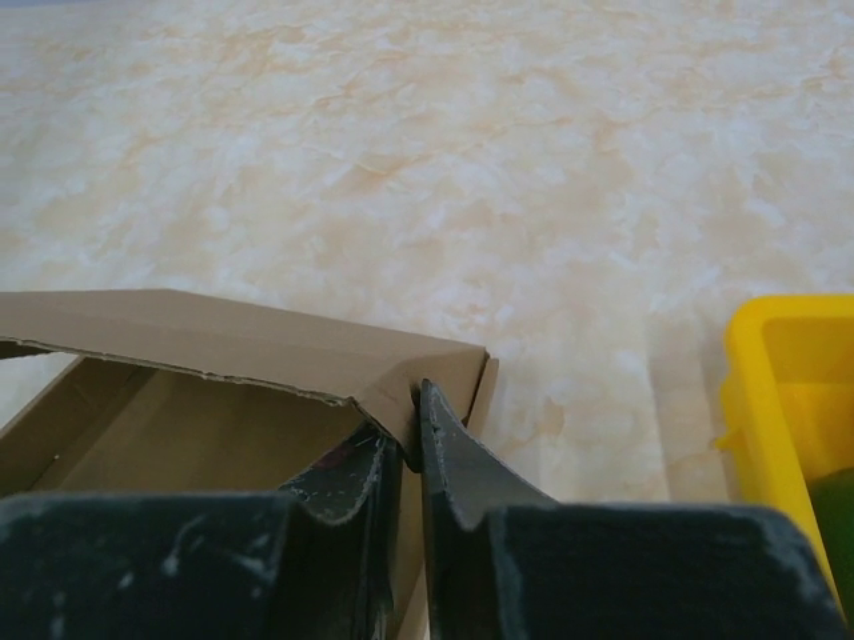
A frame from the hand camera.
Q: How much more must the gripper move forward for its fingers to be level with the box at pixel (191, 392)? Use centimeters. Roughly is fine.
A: 8 cm
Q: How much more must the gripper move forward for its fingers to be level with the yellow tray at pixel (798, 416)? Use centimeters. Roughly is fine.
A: 4 cm
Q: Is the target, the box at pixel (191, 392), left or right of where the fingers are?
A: Left
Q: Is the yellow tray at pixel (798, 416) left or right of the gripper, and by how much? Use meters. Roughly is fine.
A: Right: 0.18 m
